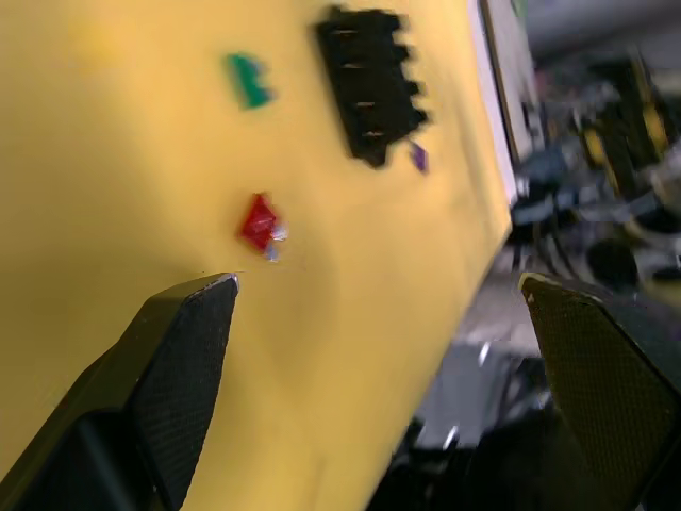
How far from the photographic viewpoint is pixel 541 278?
98 mm

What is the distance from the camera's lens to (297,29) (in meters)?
0.191

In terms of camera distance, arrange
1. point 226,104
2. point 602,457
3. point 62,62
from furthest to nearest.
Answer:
point 226,104 → point 62,62 → point 602,457

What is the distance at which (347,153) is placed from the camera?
0.706 ft

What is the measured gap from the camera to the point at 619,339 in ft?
0.222

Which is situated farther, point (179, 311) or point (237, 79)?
point (237, 79)

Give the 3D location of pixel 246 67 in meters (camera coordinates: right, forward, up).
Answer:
(-0.033, 0.153, 0.067)

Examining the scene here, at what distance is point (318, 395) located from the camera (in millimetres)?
157

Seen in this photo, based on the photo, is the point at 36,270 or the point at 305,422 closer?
the point at 36,270

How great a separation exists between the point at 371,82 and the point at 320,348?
0.130 metres

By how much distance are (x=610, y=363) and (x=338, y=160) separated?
158 millimetres

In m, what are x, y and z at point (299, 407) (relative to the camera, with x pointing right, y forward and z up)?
(-0.013, 0.145, -0.055)

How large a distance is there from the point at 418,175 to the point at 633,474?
0.780ft

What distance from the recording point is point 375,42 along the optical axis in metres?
0.200

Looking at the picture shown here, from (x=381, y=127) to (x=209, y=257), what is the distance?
121mm

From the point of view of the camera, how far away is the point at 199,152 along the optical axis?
129 mm

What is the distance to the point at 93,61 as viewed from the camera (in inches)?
4.11

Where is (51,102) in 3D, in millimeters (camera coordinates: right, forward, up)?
(-66, 95, 34)

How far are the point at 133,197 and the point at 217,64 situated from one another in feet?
0.200

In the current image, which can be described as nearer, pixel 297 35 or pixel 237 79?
pixel 237 79

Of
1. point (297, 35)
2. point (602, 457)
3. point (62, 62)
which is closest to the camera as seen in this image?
point (602, 457)

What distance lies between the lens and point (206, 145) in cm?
13.2

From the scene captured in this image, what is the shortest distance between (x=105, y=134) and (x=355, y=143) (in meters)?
0.128
